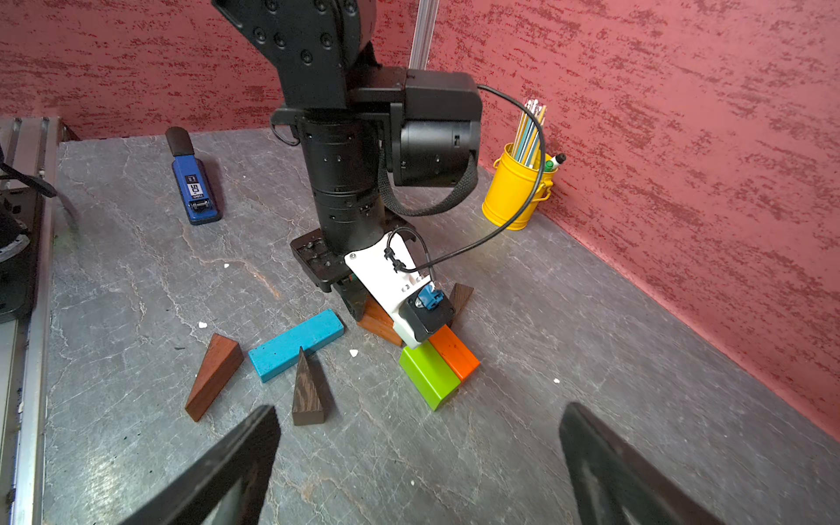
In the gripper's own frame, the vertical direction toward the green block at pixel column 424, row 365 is down.
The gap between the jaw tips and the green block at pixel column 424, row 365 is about 0.210 metres.
